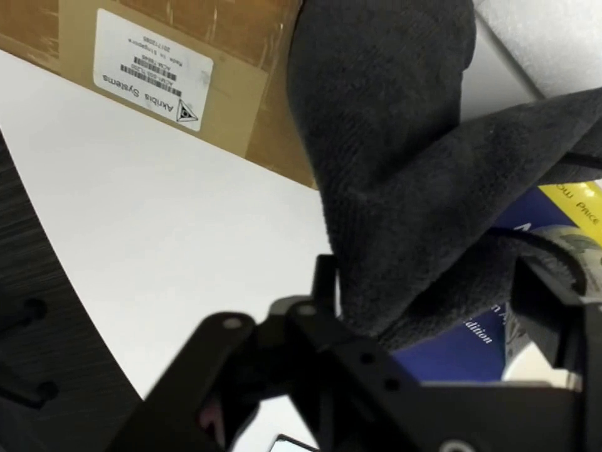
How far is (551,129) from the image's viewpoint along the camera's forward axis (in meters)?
0.191

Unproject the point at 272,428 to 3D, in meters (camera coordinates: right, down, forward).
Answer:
(-0.030, 0.217, 0.497)

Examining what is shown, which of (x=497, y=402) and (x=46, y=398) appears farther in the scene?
(x=46, y=398)

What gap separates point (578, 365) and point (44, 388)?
212.9cm

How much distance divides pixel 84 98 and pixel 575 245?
0.367 metres

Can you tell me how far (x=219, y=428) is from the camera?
0.322 feet

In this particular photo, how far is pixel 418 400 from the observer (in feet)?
0.261

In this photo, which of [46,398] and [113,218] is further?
[46,398]

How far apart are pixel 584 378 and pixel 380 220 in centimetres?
9.4

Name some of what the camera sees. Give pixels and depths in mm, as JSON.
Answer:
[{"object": "cloth", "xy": [385, 157], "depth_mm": 195}]

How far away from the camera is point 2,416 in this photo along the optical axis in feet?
6.673

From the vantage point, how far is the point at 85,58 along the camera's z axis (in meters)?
0.310

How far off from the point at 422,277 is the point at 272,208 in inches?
8.82

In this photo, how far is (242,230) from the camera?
0.395 meters

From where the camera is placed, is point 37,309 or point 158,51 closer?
point 158,51

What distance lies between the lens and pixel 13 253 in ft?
5.217

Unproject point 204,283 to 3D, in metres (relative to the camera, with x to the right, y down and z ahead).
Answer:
(-0.088, 0.053, 0.432)

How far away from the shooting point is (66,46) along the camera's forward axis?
0.309 m
